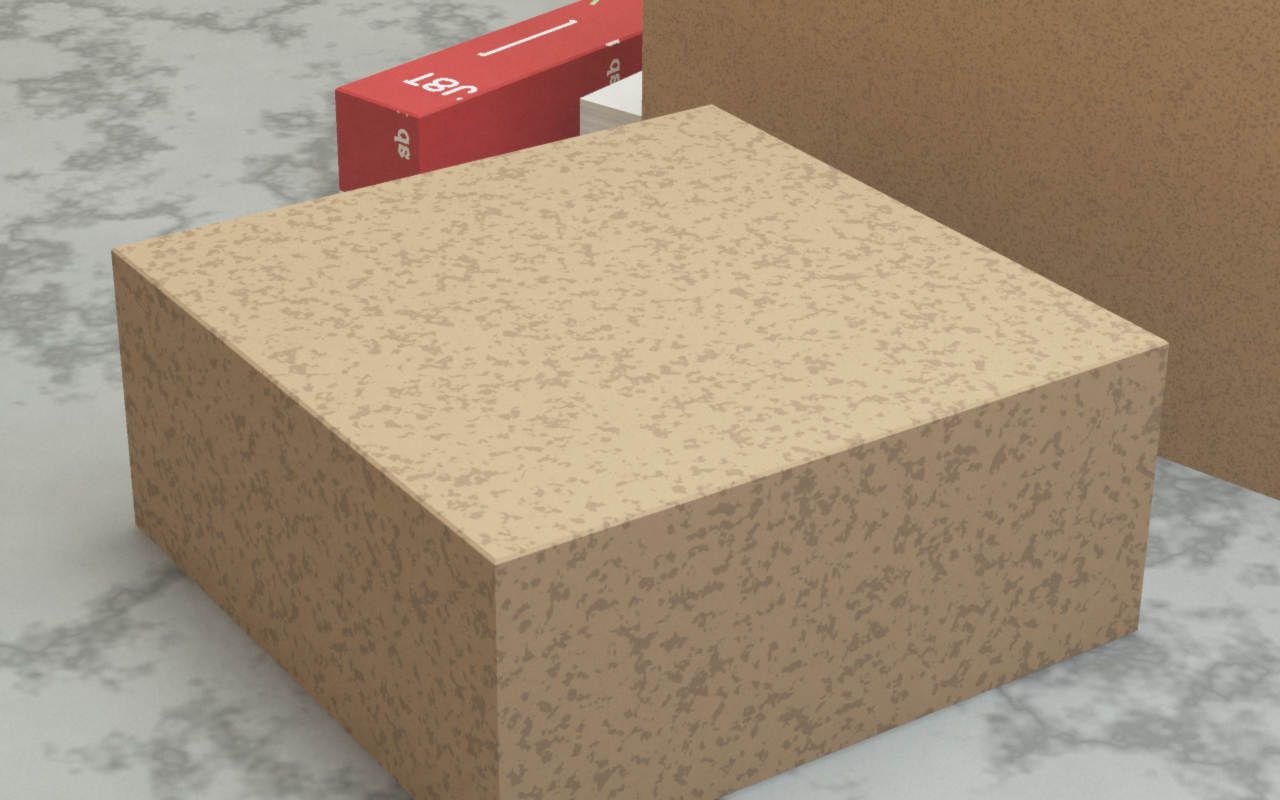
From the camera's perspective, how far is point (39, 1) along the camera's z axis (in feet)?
3.676

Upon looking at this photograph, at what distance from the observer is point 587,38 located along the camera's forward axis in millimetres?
957

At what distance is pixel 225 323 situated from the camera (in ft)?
2.146

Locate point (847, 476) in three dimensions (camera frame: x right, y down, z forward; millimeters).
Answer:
(47, 17, 604)

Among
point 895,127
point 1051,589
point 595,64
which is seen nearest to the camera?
point 1051,589

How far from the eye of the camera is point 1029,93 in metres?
0.759

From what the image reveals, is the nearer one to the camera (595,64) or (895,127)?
(895,127)

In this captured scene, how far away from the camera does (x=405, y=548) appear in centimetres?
58.9

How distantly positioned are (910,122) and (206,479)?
0.242m

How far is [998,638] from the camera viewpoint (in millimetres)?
657

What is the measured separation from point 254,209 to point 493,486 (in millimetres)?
369

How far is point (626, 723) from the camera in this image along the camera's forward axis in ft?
1.951

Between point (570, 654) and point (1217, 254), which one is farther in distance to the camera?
point (1217, 254)

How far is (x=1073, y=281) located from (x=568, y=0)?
0.410 m

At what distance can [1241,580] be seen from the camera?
0.712 m

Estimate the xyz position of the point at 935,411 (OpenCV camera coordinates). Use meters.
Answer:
(0.068, 0.003, 0.616)

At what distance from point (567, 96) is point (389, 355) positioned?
1.054 feet
